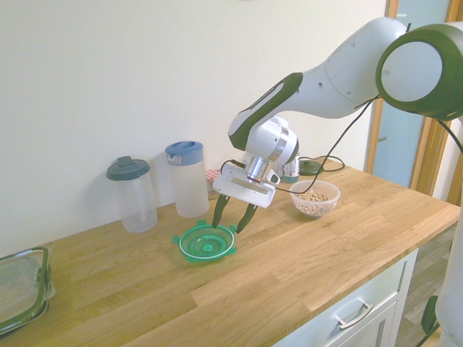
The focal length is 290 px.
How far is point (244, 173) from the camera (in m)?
0.793
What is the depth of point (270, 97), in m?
0.589
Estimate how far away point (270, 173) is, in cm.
80.9
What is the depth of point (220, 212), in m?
0.794
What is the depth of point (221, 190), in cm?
76.8
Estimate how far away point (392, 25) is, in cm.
42.6
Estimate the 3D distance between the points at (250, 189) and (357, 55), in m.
0.457
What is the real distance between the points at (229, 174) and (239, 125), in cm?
15.2
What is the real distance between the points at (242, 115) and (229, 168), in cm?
15.6
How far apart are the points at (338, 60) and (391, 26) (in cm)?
8.5
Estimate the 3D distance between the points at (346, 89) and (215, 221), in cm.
49.3
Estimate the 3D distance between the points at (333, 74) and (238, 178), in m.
0.384
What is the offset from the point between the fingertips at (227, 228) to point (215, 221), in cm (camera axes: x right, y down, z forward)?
-3.5, -2.3, -2.6
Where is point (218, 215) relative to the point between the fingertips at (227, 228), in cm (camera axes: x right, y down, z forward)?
-2.6, -4.1, -3.4
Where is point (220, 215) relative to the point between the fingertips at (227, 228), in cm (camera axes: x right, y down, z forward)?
-2.0, -4.2, -3.9
